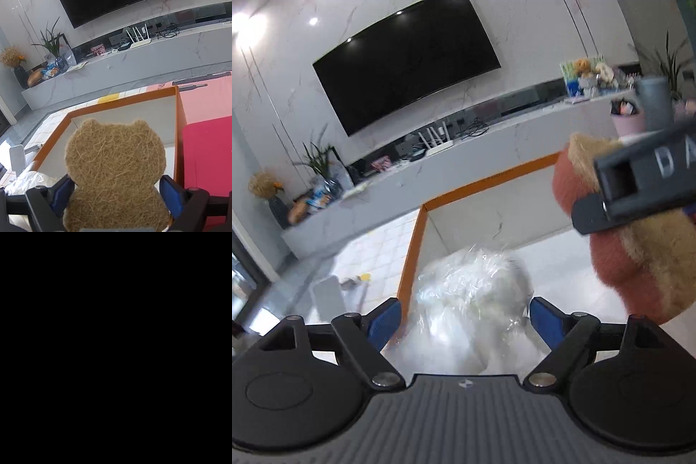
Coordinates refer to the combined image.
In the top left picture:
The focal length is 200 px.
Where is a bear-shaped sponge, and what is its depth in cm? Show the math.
Pixel: (115, 154)
Edges: (70, 177), (161, 175)
Size in pixels = sqrt((161 - 70)^2 + (177 - 175)^2) = 91 px
True size: about 5.3 cm
Depth = focal length * true size / size in pixels = 200 * 5.3 / 91 = 11.6 cm
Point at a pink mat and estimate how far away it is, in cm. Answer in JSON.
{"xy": [222, 93], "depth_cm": 42.0}
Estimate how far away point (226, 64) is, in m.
1.396
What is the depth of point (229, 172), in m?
0.139
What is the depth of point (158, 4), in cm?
151.7
